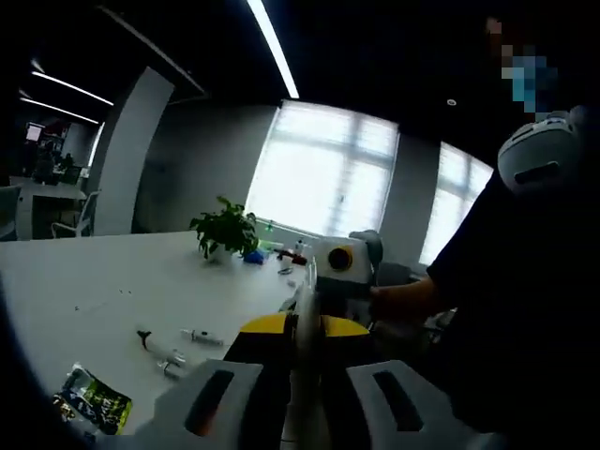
Based on this photo, what's the distance between the tube @ column 302, row 375 and the point at column 240, row 112 in feet? A rough figure will do. Leave out the unit. Answer: 11
The point at column 323, row 249 from the point at column 409, row 171, distance in feet? A rough figure will do. Leave out the unit. Answer: 9
In terms of distance to the camera, which is greater: the tube @ column 302, row 375 or the point at column 165, row 184? Answer: point at column 165, row 184
